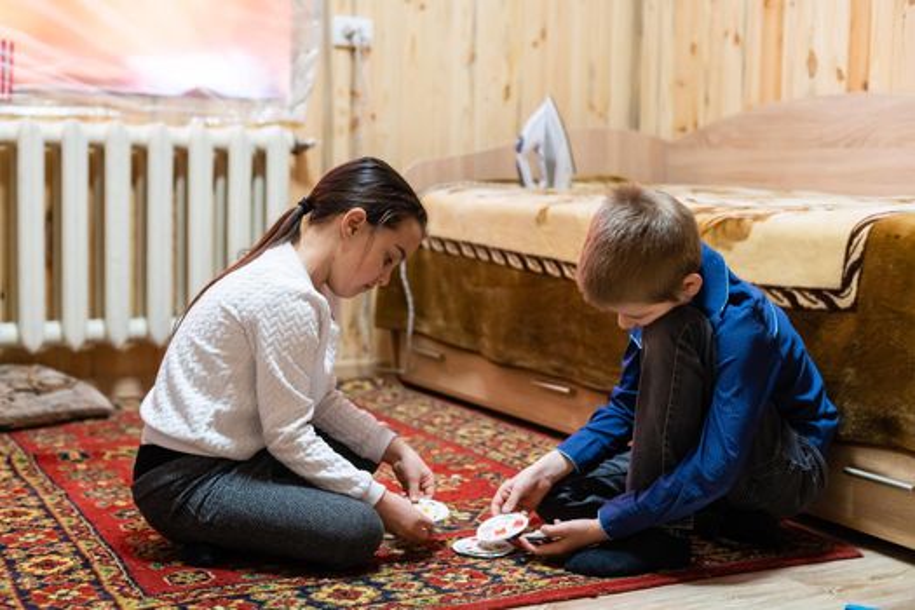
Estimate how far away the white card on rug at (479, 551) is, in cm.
163.3
